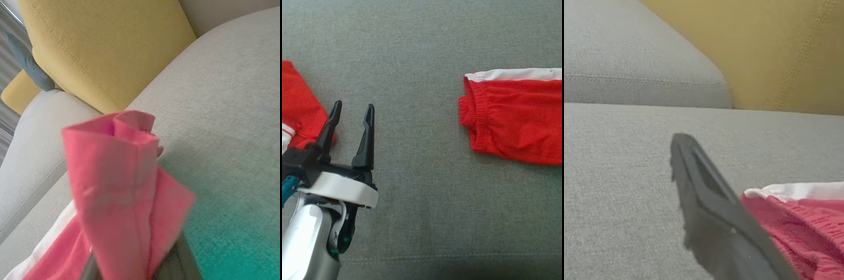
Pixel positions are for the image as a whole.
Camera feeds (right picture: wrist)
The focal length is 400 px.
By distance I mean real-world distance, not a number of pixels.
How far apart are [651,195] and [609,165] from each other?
4.5 cm

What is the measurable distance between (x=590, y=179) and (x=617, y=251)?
70 millimetres

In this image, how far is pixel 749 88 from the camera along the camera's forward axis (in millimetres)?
772

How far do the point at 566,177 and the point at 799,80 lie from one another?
1.718ft

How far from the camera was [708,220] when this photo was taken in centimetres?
8.2

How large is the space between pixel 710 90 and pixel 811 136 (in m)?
0.242

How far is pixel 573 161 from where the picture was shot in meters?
0.308

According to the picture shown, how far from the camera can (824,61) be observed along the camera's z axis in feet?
2.338

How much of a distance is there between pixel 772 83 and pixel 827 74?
0.281 ft

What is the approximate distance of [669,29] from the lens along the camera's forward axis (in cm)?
86.4

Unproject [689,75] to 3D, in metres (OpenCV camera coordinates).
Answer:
(-0.024, -0.109, 0.684)

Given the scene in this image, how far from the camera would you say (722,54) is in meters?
0.827

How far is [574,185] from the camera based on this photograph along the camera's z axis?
0.930ft

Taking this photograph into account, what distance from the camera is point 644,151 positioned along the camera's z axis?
0.360m

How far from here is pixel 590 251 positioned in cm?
23.9

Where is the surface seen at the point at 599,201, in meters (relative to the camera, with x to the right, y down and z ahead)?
(-0.074, 0.044, 0.279)

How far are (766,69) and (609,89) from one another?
294 mm

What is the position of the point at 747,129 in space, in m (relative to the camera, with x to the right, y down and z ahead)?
(0.046, -0.012, 0.474)
